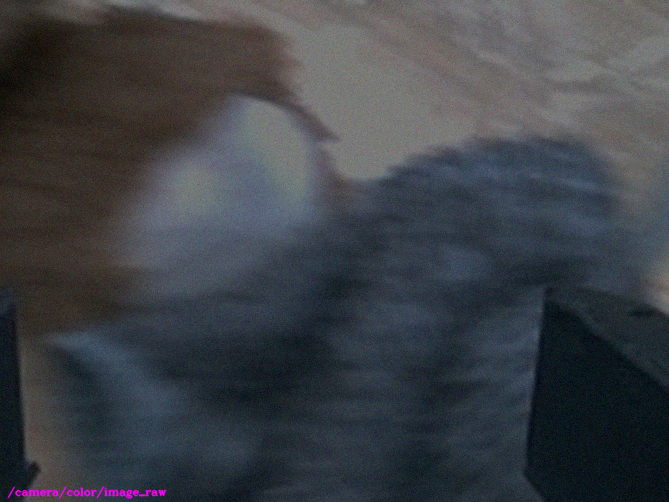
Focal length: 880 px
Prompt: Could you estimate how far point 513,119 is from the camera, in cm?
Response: 24.8 cm

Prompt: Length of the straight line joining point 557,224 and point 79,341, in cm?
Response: 11.7 cm

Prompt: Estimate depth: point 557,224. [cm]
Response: 22.2 cm

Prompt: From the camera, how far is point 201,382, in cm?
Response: 18.2 cm

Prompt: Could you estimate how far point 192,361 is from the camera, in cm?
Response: 18.4 cm

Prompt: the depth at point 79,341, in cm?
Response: 18.1 cm

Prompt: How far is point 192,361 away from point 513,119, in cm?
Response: 11.6 cm

